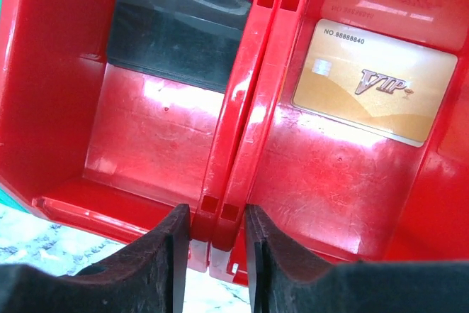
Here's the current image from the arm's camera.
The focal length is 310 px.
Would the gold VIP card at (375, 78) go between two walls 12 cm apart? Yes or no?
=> Yes
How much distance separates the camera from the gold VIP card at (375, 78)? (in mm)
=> 195
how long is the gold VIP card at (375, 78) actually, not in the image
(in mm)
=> 90
